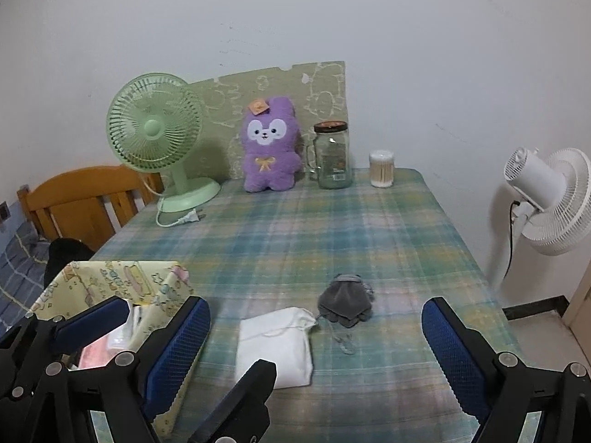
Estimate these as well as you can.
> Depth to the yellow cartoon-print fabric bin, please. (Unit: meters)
0.266m
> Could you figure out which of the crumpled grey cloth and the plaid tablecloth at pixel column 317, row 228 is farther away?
the plaid tablecloth
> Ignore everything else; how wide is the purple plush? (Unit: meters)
0.128m
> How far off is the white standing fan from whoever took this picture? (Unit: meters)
0.503m
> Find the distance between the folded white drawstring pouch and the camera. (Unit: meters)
0.245m
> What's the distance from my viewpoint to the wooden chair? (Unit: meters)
0.780m
